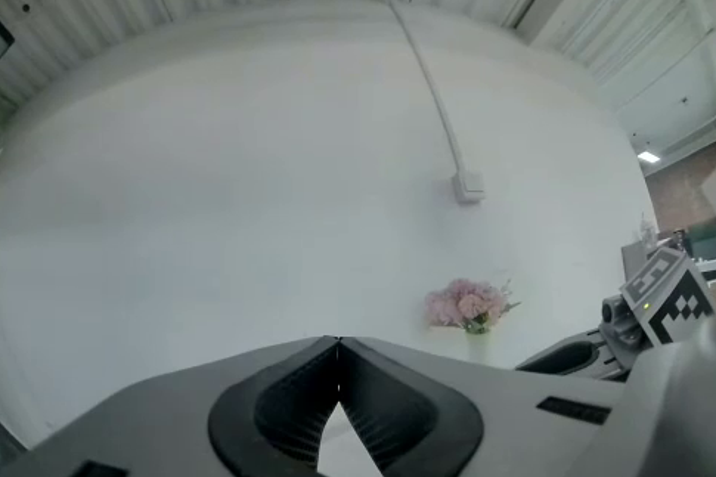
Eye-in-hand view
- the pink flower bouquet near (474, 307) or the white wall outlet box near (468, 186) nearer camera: The pink flower bouquet.
